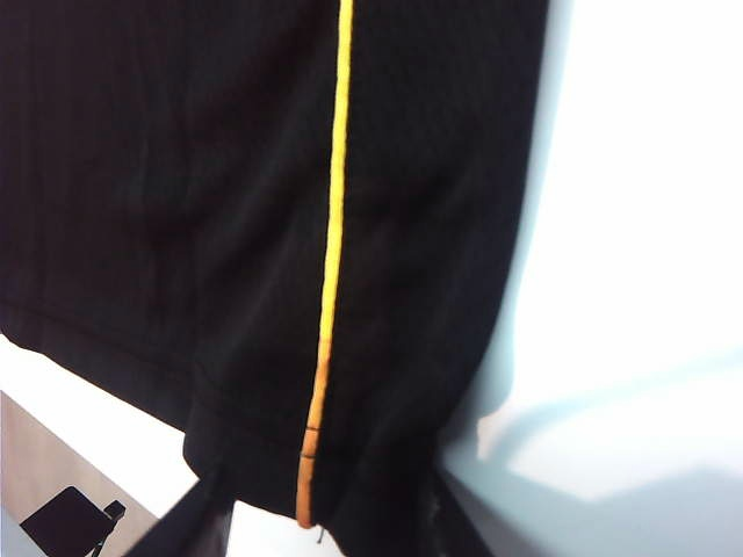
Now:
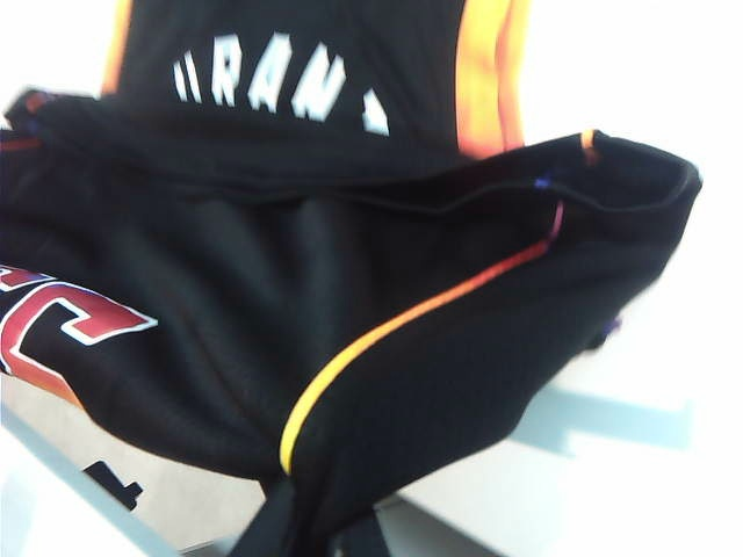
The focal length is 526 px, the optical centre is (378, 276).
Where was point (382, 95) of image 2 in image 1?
out of view
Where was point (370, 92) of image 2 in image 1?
out of view
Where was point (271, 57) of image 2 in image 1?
out of view
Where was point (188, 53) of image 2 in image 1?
out of view
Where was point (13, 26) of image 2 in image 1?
out of view
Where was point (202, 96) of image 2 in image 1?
out of view
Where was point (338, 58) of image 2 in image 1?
out of view
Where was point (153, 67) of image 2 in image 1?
out of view
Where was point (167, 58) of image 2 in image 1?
out of view
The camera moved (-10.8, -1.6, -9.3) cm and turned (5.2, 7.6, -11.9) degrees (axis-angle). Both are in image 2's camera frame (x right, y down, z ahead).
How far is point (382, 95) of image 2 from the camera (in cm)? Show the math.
In image 1: out of view, so can't triangulate
Depth by eye ≈ 27.3 cm
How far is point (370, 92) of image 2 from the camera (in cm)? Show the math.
In image 1: out of view, so can't triangulate
Depth by eye ≈ 27.6 cm
